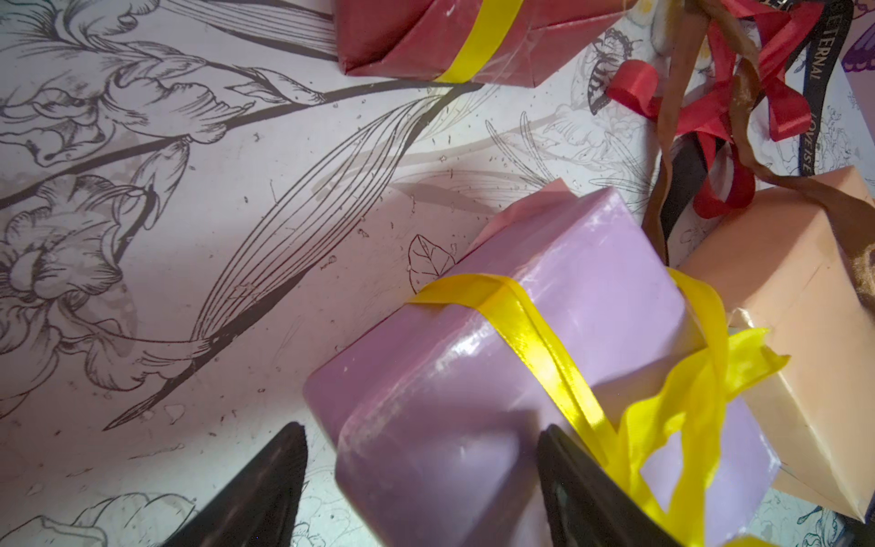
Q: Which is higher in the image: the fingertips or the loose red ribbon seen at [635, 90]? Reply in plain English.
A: In the image, the loose red ribbon seen at [635, 90] appears higher than the fingertips.
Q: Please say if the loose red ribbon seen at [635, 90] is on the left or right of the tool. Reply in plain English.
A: Relative to my fingers, the loose red ribbon seen at [635, 90] is on my right.
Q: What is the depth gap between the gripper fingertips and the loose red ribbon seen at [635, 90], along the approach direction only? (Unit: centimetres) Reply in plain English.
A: Measured along the approach axis, the fingertips are short of the loose red ribbon seen at [635, 90] by 18.6 centimetres.
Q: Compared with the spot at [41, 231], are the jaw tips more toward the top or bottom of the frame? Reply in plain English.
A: The jaw tips are nearer the bottom of the frame than the spot at [41, 231].
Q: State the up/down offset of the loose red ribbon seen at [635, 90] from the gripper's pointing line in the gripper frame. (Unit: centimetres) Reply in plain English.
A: The up/down offset of the loose red ribbon seen at [635, 90] from the tool axis, in the tool frame, is 9.6 centimetres up.
